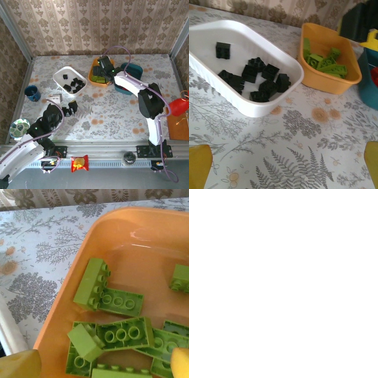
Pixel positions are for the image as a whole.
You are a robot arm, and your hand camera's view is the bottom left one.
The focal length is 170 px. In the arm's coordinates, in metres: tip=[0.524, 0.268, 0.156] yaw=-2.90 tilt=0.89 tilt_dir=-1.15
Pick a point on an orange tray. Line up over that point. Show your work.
Orange tray: pixel (168, 236)
Going straight down, the gripper lands at: (128, 364)
Gap right in the image ≈ 0.071 m
Gap up in the image ≈ 0.158 m
Image right, in the arm's axes = (cos(yaw), sin(yaw)) = (cos(-2.90), sin(-2.90)) = (-0.971, -0.239)
Image up, in the arm's axes = (-sin(yaw), cos(yaw)) = (0.239, -0.971)
Move = gap right × image right + gap up × image up = 0.071 × (-0.971, -0.239) + 0.158 × (0.239, -0.971) = (-0.031, -0.170) m
New position = tip + move = (0.524, 0.268) + (-0.031, -0.170) = (0.493, 0.098) m
Distance to move = √((-0.031)² + (-0.170)²) = 0.173 m
Lined up before moving (within 0.02 m)? 0.173 ≥ 0.02, so no
